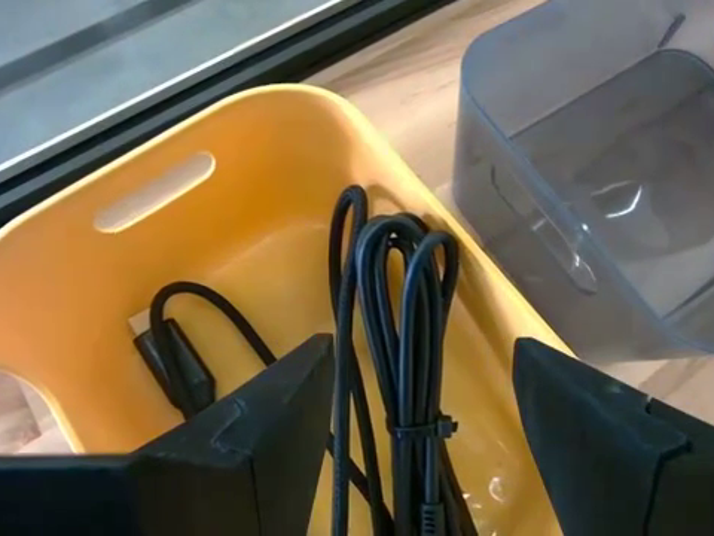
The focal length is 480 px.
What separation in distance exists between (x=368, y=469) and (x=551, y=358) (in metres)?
0.118

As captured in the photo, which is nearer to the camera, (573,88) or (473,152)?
(473,152)

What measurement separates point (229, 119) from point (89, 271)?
0.080 m

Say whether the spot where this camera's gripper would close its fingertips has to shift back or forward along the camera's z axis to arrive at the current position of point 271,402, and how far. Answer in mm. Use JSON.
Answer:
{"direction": "back", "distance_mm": 35}

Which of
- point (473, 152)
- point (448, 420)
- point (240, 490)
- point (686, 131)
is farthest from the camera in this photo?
point (686, 131)

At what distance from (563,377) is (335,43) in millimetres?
253

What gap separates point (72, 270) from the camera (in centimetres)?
18.5

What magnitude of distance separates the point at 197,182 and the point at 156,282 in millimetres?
54

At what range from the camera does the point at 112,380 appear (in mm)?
203

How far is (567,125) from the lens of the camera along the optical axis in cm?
26.5

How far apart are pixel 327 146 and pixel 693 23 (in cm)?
24.9

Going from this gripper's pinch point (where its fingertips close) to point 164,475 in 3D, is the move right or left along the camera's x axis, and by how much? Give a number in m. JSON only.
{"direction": "left", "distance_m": 0.032}

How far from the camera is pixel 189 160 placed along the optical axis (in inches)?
7.30

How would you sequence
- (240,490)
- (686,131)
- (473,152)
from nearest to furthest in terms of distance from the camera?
(240,490)
(473,152)
(686,131)

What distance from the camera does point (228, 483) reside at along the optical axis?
0.053 meters

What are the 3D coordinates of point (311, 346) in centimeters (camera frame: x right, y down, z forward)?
(-0.9, 1.6, 10.0)

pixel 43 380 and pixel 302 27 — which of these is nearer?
pixel 43 380

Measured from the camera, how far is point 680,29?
0.272 metres

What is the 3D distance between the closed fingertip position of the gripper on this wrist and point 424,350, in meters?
0.044

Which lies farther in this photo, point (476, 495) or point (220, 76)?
point (220, 76)

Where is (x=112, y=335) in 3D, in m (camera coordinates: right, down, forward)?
(-0.105, 0.029, 0.212)

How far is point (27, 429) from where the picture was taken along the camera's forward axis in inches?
8.53

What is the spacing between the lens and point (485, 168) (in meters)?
0.199

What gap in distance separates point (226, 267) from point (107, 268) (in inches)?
2.15

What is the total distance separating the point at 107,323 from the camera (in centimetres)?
21.0

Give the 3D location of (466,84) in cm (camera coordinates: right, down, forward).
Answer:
(4.3, -7.2, 18.7)

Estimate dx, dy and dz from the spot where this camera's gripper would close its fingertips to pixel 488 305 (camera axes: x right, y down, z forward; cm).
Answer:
(2.9, -0.7, 5.3)
